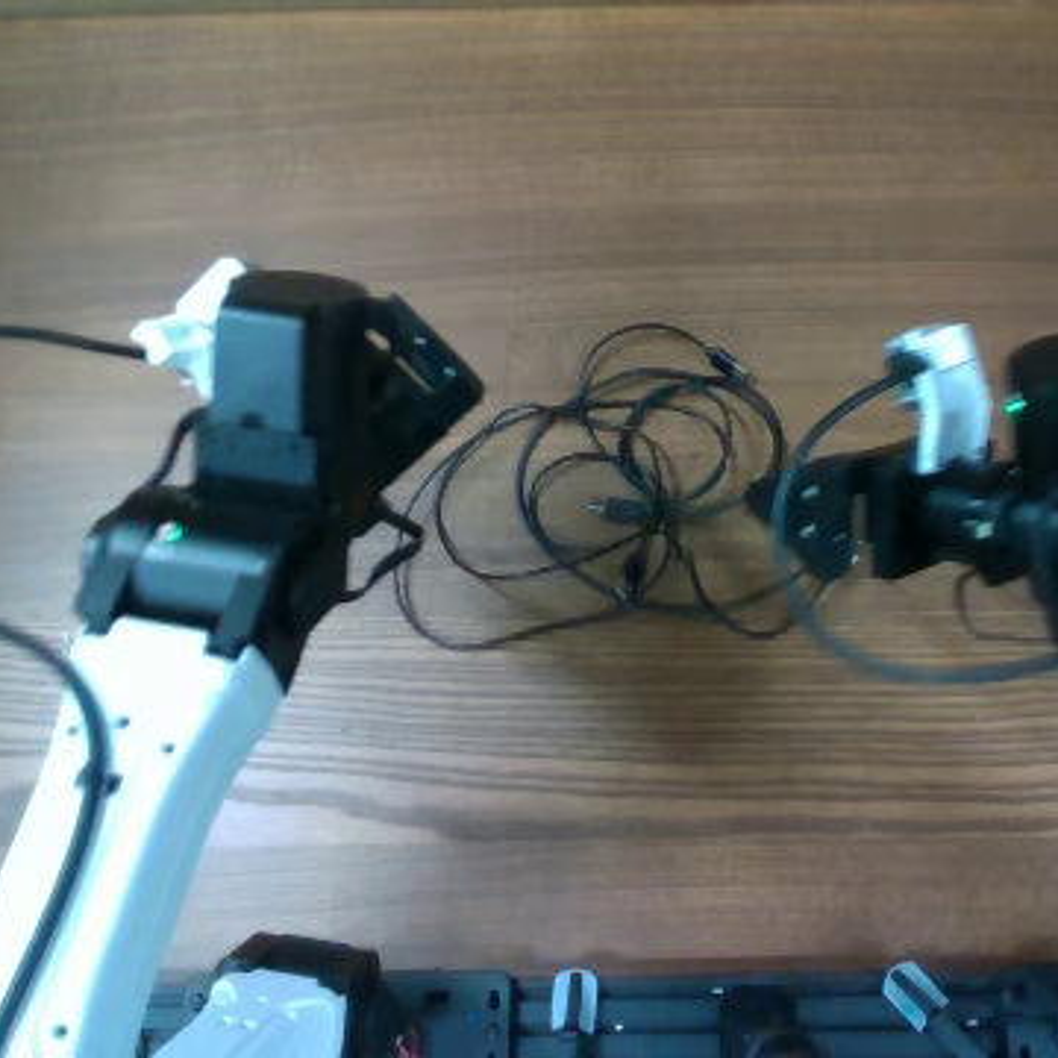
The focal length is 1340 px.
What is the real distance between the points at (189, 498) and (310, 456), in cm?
4.9
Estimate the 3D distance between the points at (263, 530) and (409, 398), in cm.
17.3
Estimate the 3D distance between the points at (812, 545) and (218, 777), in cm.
33.7
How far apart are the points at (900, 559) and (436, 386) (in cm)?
25.7
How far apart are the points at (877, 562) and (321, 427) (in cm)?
30.0
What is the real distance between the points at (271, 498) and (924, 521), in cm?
33.7
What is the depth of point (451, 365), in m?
0.675
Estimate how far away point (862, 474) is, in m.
0.704
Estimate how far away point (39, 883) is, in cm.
43.3
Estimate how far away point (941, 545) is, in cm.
71.0
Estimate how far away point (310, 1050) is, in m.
0.649
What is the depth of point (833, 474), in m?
0.691
